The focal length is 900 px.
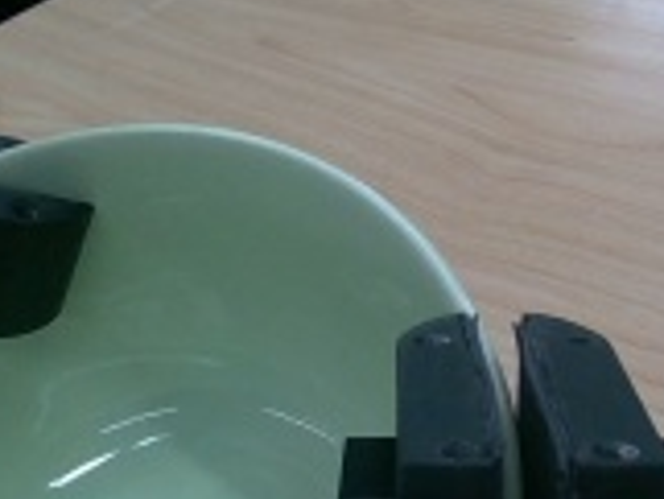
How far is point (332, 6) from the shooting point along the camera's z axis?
0.476 m

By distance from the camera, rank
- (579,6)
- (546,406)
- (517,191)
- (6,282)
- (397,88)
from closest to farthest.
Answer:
(546,406) < (6,282) < (517,191) < (397,88) < (579,6)

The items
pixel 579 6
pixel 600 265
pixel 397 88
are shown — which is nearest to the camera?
pixel 600 265

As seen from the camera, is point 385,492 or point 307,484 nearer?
point 385,492

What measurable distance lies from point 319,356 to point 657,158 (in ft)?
0.688

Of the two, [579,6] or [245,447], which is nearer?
[245,447]

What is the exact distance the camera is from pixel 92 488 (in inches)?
6.79

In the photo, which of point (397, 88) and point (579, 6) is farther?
point (579, 6)

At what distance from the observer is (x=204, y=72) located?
1.458 feet

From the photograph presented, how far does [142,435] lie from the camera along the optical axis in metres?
0.172

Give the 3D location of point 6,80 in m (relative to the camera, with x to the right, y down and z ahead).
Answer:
(-0.162, -0.084, 0.479)

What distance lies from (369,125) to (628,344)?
163 mm

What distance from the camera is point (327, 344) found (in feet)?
0.518

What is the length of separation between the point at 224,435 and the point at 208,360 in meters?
0.015

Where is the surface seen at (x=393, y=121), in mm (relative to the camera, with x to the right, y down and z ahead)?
(26, -52, 377)

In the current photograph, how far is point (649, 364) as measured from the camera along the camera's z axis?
0.248 meters

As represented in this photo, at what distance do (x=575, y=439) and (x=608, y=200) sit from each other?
25.0cm

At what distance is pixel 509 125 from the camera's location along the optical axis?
35.9cm

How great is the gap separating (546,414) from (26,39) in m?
0.487

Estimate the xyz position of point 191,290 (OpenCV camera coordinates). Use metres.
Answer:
(-0.025, 0.008, 0.164)

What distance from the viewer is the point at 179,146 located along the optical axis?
0.147 meters

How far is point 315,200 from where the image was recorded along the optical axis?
0.136 meters

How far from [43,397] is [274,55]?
0.300 metres
